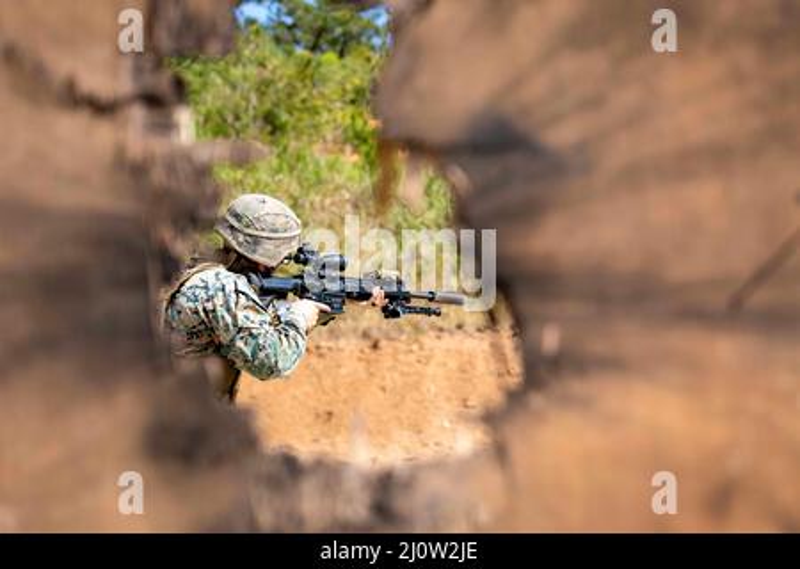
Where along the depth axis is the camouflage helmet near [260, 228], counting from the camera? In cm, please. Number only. 476.6
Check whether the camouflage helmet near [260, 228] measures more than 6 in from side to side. Yes
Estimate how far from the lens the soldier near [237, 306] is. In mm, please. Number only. 4568
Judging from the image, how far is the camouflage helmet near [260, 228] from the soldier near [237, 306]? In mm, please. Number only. 342
